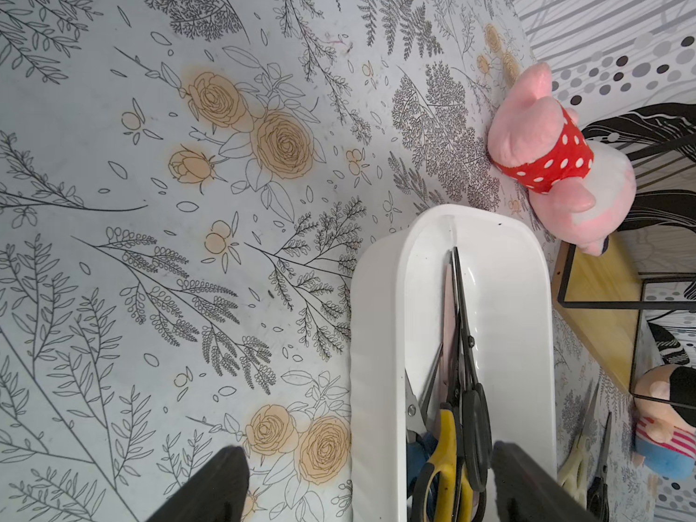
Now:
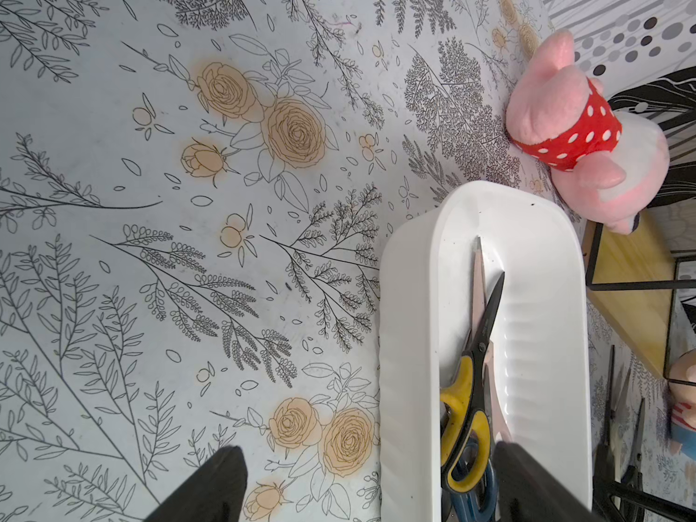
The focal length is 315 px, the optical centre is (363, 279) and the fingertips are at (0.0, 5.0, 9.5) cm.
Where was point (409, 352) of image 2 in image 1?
[385, 363]
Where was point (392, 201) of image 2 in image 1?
[376, 214]
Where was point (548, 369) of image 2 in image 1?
[517, 382]
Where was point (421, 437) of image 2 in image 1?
[389, 454]
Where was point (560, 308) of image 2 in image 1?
[528, 325]
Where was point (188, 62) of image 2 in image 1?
[180, 70]
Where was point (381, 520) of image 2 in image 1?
out of view
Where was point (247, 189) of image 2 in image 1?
[234, 197]
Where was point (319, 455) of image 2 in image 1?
[294, 462]
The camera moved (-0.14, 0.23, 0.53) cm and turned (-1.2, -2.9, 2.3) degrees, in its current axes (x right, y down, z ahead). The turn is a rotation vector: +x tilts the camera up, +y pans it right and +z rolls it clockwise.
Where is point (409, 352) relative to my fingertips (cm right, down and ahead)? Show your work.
Match in image 1: (385, 363)
Lens distortion: small
Without the rotation = (385, 363) rotated by (1.2, 2.9, -2.3) degrees = (404, 355)
Parallax in x = 404 − 409 = -5 px, too small to triangulate
Depth ≈ 16.7 cm
Right of the camera ≈ 2.5 cm
Down from the camera ≈ 3.6 cm
Offset = (right, down, depth) − fingertips = (2.5, 3.6, 16.7) − (0.0, 5.0, 9.5) = (2.5, -1.4, 7.2) cm
Between the fingers? no
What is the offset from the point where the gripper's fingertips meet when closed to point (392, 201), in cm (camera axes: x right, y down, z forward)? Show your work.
Match in image 1: (376, 214)
Lens distortion: small
Without the rotation = (376, 214) rotated by (1.2, 2.9, -2.3) degrees = (389, 206)
Parallax in y = 206 − 201 = 5 px, too small to triangulate
Depth ≈ 22.1 cm
Right of the camera ≈ 2.0 cm
Down from the camera ≈ -5.2 cm
Offset = (right, down, depth) − fingertips = (2.0, -5.2, 22.1) − (0.0, 5.0, 9.5) = (2.0, -10.2, 12.6) cm
Between the fingers? no
